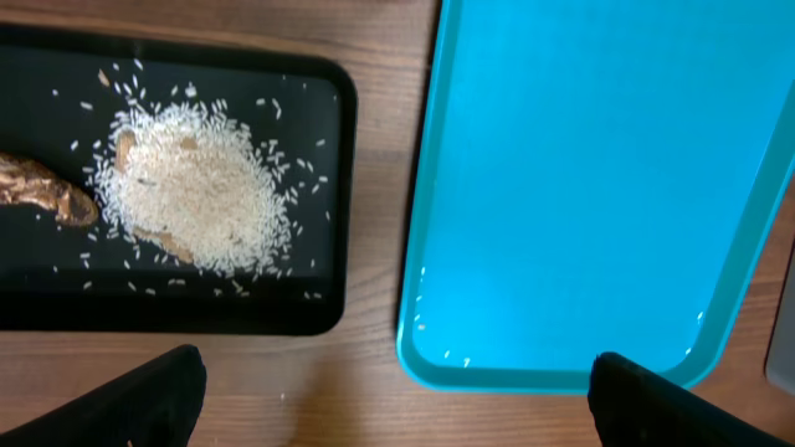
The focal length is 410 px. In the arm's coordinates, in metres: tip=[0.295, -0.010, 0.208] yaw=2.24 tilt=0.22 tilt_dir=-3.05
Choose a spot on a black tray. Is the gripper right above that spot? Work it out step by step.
Black tray: at (51, 60)
Spot straight below the gripper: (362, 193)
Error right in the image ≈ -0.193 m
Error up in the image ≈ 0.089 m
Image right, in the arm's axes = (cos(yaw), sin(yaw)) = (cos(2.24), sin(2.24)) = (-0.620, 0.784)
Image up, in the arm's axes = (-sin(yaw), cos(yaw)) = (-0.784, -0.620)
Move = error right × image right + error up × image up = -0.193 × (-0.620, 0.784) + 0.089 × (-0.784, -0.620) = (0.050, -0.206) m
New position = tip + move = (0.295, -0.010) + (0.050, -0.206) = (0.345, -0.216) m
Distance to move = √(0.050² + (-0.206)²) = 0.212 m
Lined up (within 0.02 m)? 0.212 ≥ 0.02, so no
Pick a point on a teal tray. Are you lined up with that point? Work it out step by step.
Teal tray: at (609, 137)
Spot straight below the gripper: (362, 193)
Error right in the image ≈ 0.189 m
Error up in the image ≈ 0.043 m
Image right, in the arm's axes = (cos(yaw), sin(yaw)) = (cos(2.24), sin(2.24)) = (-0.620, 0.784)
Image up, in the arm's axes = (-sin(yaw), cos(yaw)) = (-0.784, -0.620)
Move = error right × image right + error up × image up = 0.189 × (-0.620, 0.784) + 0.043 × (-0.784, -0.620) = (-0.151, 0.122) m
New position = tip + move = (0.295, -0.010) + (-0.151, 0.122) = (0.144, 0.112) m
Distance to move = √((-0.151)² + 0.122²) = 0.194 m
Lined up (within 0.02 m)? 0.194 ≥ 0.02, so no
